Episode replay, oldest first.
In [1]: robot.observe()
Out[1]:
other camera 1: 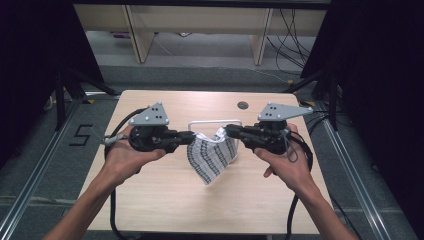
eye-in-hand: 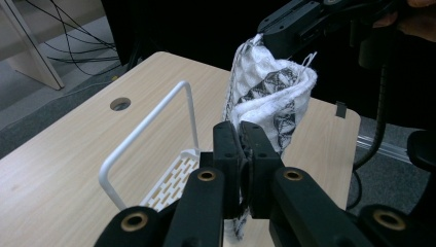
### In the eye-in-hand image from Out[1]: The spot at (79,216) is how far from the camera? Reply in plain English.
I'd estimate 0.355 m.

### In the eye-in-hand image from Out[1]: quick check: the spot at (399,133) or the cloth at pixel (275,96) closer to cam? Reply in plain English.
It looks like the cloth at pixel (275,96) is nearer.

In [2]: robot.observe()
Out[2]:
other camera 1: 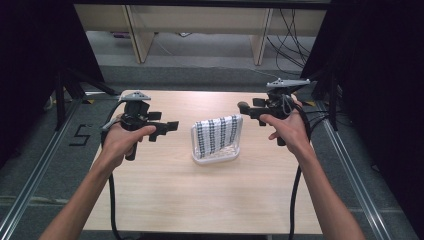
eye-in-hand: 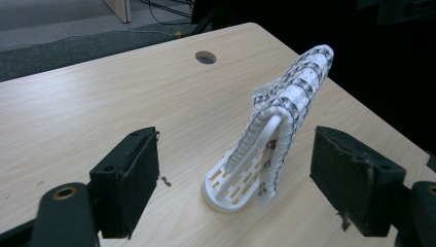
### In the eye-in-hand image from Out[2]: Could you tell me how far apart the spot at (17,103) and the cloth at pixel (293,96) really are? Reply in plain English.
Best guess: 0.401 m.

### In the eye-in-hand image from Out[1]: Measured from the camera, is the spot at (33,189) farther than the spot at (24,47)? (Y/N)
N

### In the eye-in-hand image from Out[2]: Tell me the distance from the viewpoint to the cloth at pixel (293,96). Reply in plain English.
About 0.175 m from the camera.

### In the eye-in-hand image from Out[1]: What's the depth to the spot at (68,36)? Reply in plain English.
The spot at (68,36) sits about 2.052 m away.

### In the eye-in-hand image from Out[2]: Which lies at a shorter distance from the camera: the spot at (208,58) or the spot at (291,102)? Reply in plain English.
It looks like the spot at (291,102) is nearer.

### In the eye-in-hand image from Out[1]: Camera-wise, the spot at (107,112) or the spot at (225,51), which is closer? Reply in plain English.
The spot at (107,112) is in front.

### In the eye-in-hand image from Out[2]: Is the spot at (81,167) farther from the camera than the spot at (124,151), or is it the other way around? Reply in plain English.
I'd go with the spot at (81,167).

